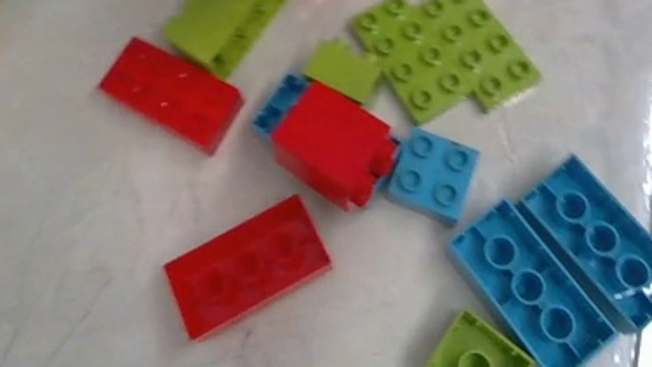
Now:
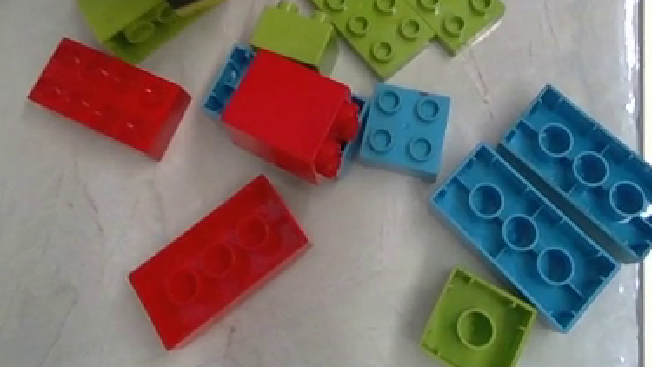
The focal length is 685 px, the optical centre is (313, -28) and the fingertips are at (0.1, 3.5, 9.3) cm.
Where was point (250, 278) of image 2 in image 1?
[272, 288]
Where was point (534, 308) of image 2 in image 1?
[532, 359]
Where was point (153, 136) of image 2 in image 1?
[211, 132]
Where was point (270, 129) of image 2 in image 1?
[312, 151]
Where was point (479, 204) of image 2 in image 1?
[493, 254]
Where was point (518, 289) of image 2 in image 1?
[520, 339]
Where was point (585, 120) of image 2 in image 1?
[602, 192]
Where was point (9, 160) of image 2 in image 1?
[67, 142]
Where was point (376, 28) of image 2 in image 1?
[419, 76]
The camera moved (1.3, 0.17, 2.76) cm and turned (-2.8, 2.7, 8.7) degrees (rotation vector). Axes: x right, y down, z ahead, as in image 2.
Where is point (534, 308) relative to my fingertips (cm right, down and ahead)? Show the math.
Match in image 1: (532, 359)
Lens distortion: small
With the camera's turn undone = (532, 359) rotated by (2.8, -2.7, -8.7) degrees = (543, 277)
Disparity in y = 277 - 308 = -31 px
Pixels from centre = 277 - (-28) = 305 px
Depth = (focal length · move down - pixels from centre · move ahead) / disparity = (685 · 0.17 - 305 · 2.76) / (-31) = (116.45 - 841.8) / (-31) = -725.35 / (-31) = 23.4 cm
Right of the camera = (x - centre x) · depth / focal length = (534 - 313) · 23.4 / 685 = 7.5 cm
Down from the camera = (y - centre y) · depth / focal length = (308 - (-28)) · 23.4 / 685 = 11.5 cm
Offset = (right, down, depth) - fingertips = (7.5, 11.5, 23.4) - (0.1, 3.5, 9.3) = (7.4, 8.0, 14.1) cm
Between the fingers? no
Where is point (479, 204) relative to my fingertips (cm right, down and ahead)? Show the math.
Match in image 1: (493, 254)
Lens distortion: small
With the camera's turn undone = (493, 254) rotated by (2.8, -2.7, -8.7) degrees = (493, 186)
Disparity in y = 186 - 204 = -18 px
Pixels from centre = 186 - (-28) = 214 px
Depth = (focal length · move down - pixels from centre · move ahead) / disparity = (685 · 0.17 - 214 · 2.76) / (-18) = (116.45 - 590.64) / (-18) = -474.19 / (-18) = 26.3 cm
Right of the camera = (x - centre x) · depth / focal length = (479 - 313) · 26.3 / 685 = 6.4 cm
Down from the camera = (y - centre y) · depth / focal length = (204 - (-28)) · 26.3 / 685 = 8.9 cm
Offset = (right, down, depth) - fingertips = (6.4, 8.9, 26.3) - (0.1, 3.5, 9.3) = (6.3, 5.4, 17.0) cm
Between the fingers? no
